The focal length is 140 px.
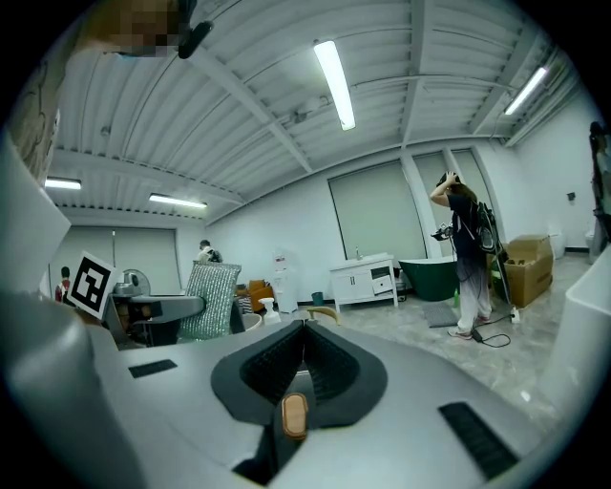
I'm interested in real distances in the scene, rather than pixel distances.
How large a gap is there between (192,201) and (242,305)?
8.104 feet

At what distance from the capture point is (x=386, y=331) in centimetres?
142.3

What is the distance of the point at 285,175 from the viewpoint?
2.946m

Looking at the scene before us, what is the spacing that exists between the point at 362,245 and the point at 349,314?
1317mm

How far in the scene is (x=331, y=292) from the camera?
2.835 metres

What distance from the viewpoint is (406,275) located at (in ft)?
7.224

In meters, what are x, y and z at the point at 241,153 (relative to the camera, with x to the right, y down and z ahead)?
(-1.077, -1.610, 2.015)

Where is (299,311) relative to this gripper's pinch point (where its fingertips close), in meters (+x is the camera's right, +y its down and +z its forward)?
(-0.120, 1.179, 2.614)

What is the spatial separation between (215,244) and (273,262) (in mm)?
2450

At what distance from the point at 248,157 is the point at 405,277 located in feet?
11.355

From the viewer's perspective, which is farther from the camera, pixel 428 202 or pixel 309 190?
pixel 309 190

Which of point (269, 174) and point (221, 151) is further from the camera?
point (269, 174)

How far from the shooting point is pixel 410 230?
2.384m

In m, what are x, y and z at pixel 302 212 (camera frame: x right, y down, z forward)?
(-0.077, -0.811, 3.067)

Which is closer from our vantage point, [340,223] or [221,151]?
[221,151]

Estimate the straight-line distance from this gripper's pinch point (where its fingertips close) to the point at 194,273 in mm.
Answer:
202

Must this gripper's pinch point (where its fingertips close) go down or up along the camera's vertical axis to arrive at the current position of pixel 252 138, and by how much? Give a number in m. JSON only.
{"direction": "up", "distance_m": 1.732}

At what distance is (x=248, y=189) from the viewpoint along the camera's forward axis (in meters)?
3.224

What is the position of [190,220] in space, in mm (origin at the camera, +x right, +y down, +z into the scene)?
(-3596, -927, 3738)

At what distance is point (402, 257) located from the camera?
2.450 meters

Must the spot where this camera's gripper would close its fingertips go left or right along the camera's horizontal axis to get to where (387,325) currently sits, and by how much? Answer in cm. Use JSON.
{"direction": "right", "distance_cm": 103.0}

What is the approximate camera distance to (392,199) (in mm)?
2476

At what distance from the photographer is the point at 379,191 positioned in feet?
8.403

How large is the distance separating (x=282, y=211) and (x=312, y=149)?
1483 millimetres

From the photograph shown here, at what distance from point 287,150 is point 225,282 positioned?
2730mm
